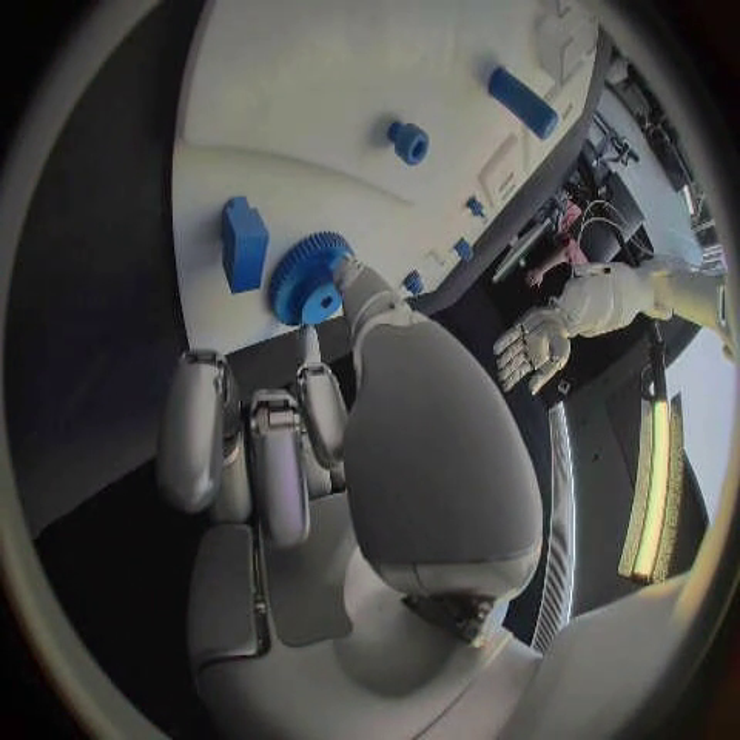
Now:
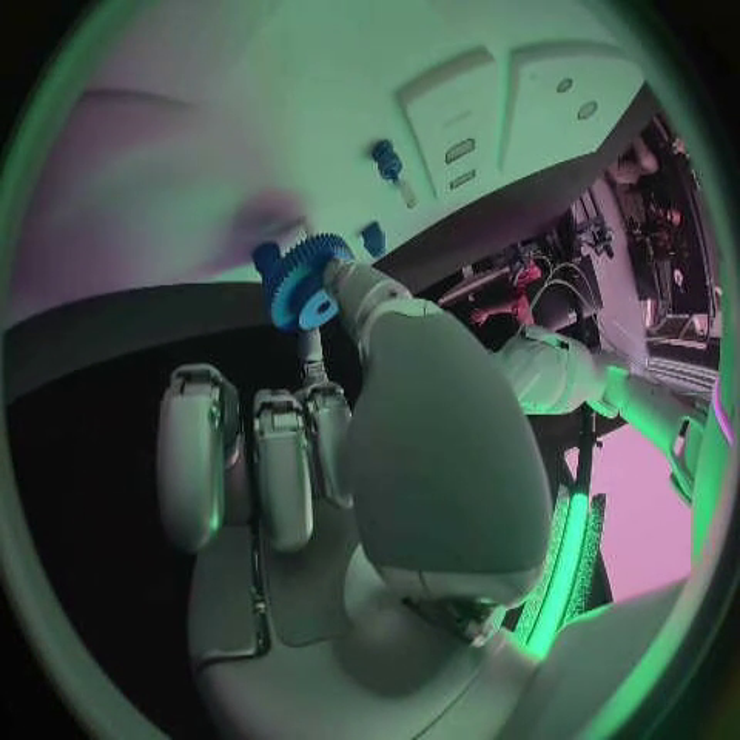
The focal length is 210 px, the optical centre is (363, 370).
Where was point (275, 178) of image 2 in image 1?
[429, 234]
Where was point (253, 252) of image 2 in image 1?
[406, 279]
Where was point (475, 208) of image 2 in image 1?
[515, 200]
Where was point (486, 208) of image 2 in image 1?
[522, 195]
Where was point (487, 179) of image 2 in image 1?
[520, 182]
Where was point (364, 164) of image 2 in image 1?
[463, 212]
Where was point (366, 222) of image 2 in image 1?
[458, 241]
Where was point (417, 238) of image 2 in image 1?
[482, 237]
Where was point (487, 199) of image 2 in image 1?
[522, 190]
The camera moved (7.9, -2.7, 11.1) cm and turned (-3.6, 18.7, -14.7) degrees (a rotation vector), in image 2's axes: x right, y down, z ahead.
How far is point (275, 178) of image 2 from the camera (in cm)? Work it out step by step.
Same point in image 1: (429, 234)
Lens distortion: too large to triangulate
Depth by eye ≈ 9.0 cm
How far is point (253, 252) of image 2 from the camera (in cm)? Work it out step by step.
Same point in image 1: (406, 279)
Lens distortion: too large to triangulate
Depth by eye ≈ 13.8 cm
